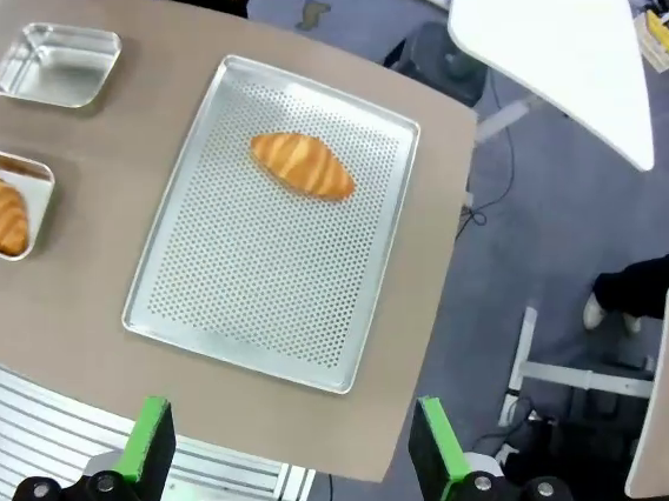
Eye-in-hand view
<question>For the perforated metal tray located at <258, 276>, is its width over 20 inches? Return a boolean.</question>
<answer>False</answer>
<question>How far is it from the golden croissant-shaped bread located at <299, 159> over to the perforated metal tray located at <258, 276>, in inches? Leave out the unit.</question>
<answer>6.2</answer>
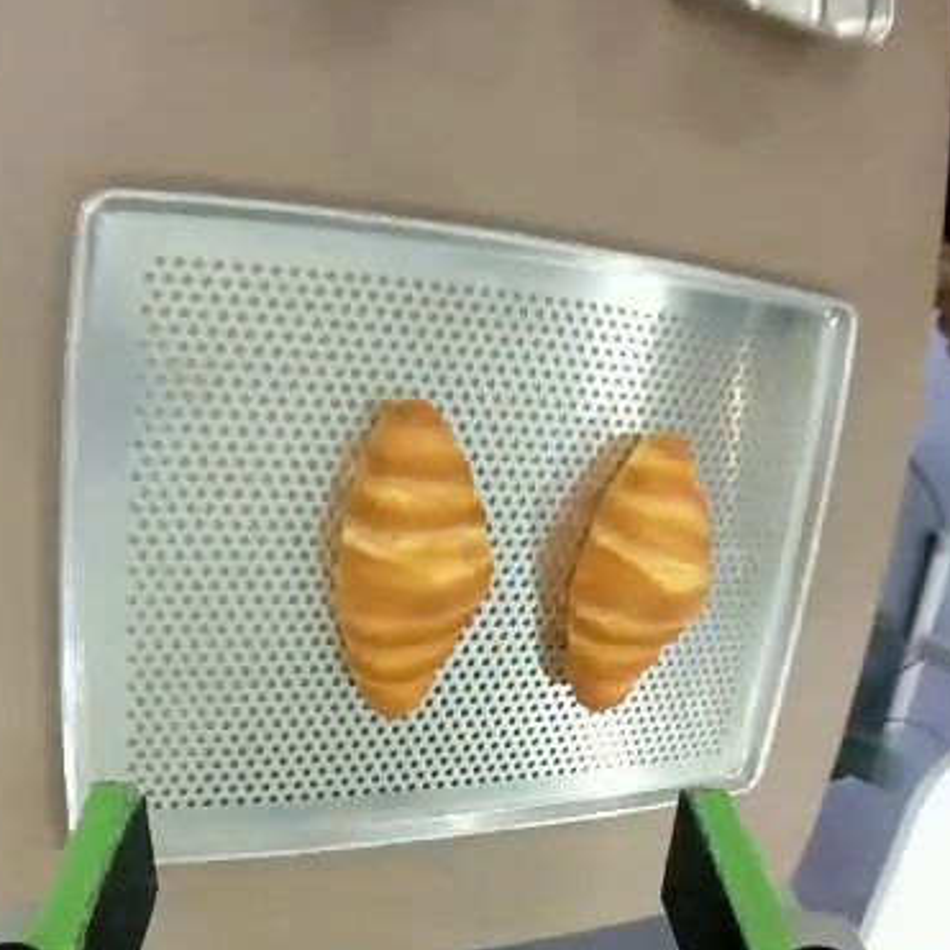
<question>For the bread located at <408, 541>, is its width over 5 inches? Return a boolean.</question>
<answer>False</answer>
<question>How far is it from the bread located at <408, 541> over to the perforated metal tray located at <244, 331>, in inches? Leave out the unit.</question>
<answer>4.4</answer>
